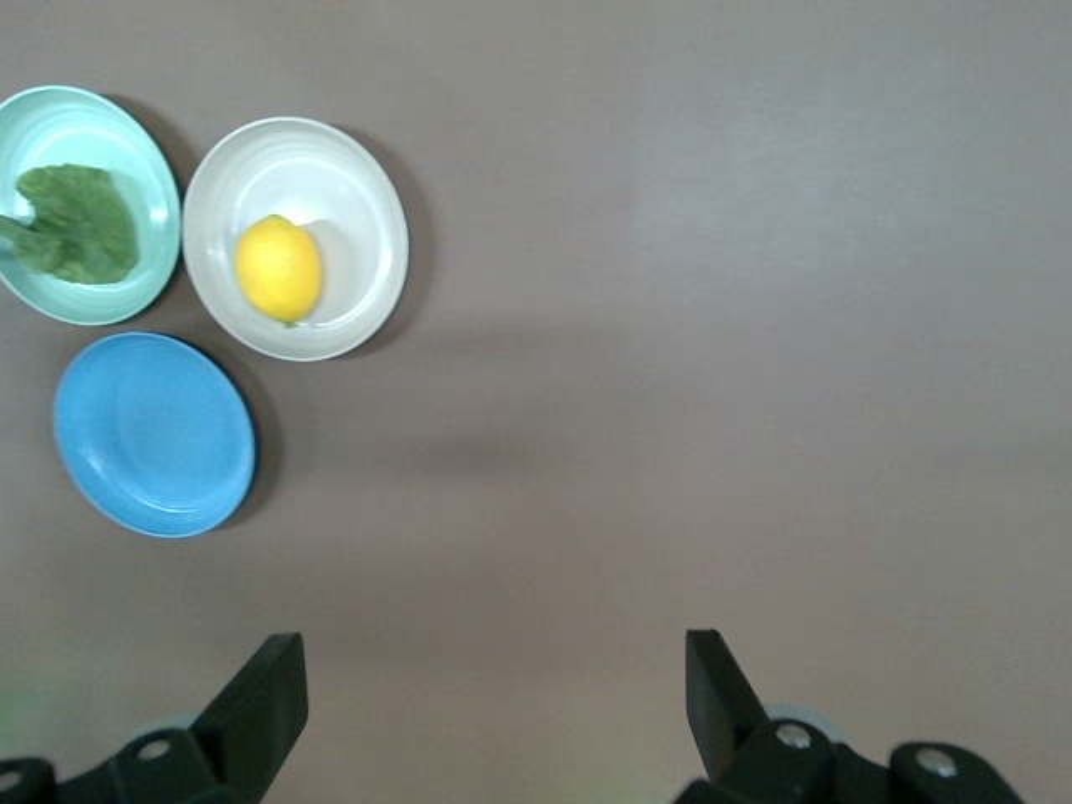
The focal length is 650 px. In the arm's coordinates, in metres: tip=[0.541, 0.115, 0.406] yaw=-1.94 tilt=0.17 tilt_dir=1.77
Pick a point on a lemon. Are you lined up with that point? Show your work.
Lemon: pixel (277, 258)
Where the gripper would land: (589, 379)
Gap right in the picture: about -0.236 m
Gap up in the picture: about 0.104 m
Picture right, in the arm's axes = (cos(yaw), sin(yaw)) = (cos(-1.94), sin(-1.94)) = (-0.361, -0.933)
Picture up, in the arm's axes = (-sin(yaw), cos(yaw)) = (0.933, -0.361)
Move = gap right * picture right + gap up * picture up = -0.236 * (-0.361, -0.933) + 0.104 * (0.933, -0.361) = (0.182, 0.183) m
Goal = tip + move = (0.541, 0.115) + (0.182, 0.183) = (0.723, 0.298) m
Distance to move = sqrt(0.182^2 + 0.183^2) = 0.258 m
Lined up (within 0.02 m)? 0.258 >= 0.02, so no
